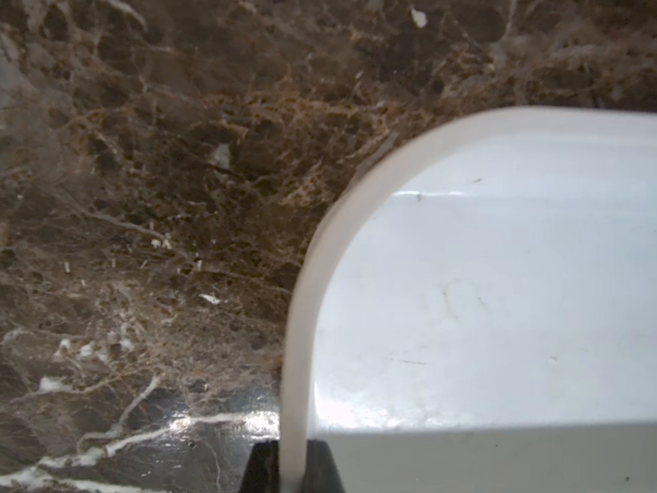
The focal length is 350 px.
Nearer to camera: the spot at pixel (291, 372), or the spot at pixel (443, 32)?
the spot at pixel (291, 372)
Nearer to camera: the spot at pixel (329, 411), or the spot at pixel (116, 49)?
the spot at pixel (116, 49)
Nearer to camera: the spot at pixel (104, 212), or the spot at pixel (559, 103)?
the spot at pixel (104, 212)
